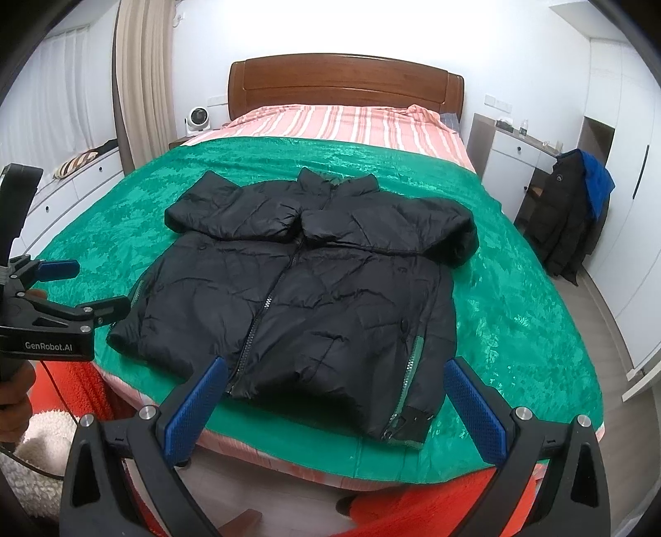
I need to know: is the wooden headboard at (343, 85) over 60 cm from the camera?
yes

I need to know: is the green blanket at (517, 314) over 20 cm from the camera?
yes

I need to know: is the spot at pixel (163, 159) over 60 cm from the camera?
yes

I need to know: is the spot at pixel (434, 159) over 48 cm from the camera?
yes

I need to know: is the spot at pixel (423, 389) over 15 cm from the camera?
yes

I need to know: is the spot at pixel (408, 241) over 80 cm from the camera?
no

